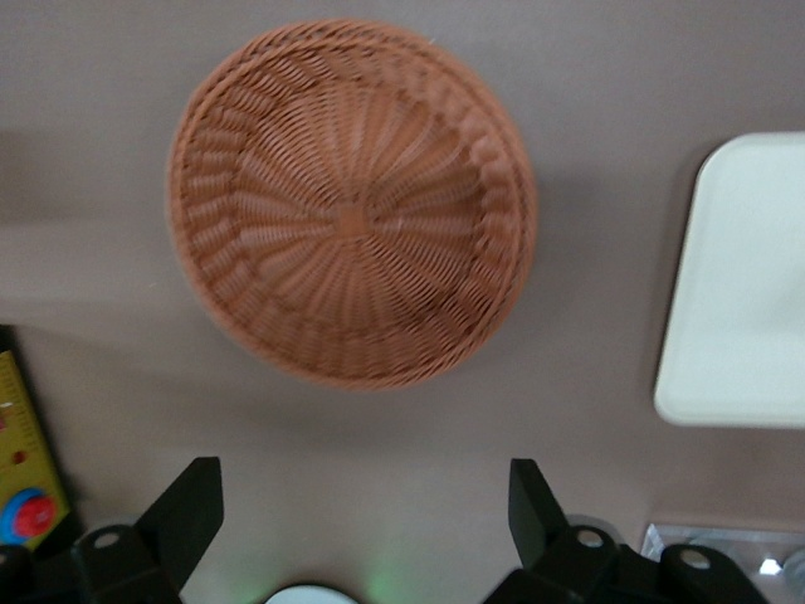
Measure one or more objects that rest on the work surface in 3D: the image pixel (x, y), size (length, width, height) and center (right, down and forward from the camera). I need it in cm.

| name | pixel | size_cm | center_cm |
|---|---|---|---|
| brown wicker basket | [350, 200] | [28.4, 28.0, 5.6] | [-4.3, -6.6, 40.9] |

